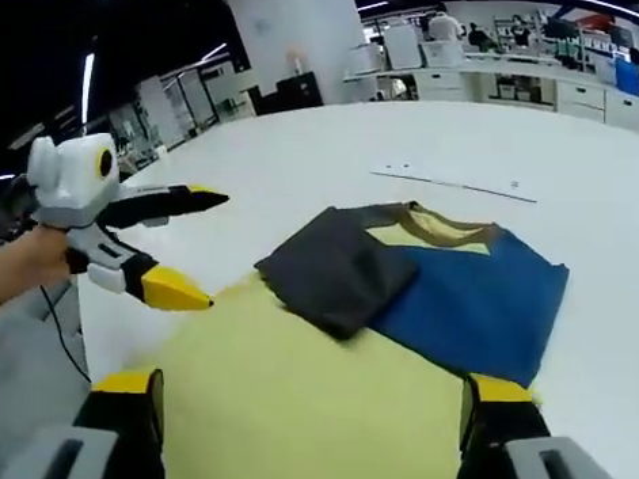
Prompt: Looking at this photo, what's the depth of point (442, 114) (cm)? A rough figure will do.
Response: The depth is 73 cm.

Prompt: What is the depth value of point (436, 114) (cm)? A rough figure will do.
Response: 73 cm, roughly.

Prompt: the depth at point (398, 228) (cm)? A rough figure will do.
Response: Point (398, 228) sits about 35 cm away.

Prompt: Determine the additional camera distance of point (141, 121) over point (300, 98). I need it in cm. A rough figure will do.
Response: 205 cm more distance.

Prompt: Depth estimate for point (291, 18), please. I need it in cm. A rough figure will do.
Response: It's about 212 cm away.

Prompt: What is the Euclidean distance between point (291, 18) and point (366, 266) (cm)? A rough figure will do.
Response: It comes to 281 cm.

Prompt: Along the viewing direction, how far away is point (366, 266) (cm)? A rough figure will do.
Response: Point (366, 266) sits about 31 cm away.

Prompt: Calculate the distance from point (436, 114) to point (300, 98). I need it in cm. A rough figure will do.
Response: Around 200 cm, point to point.

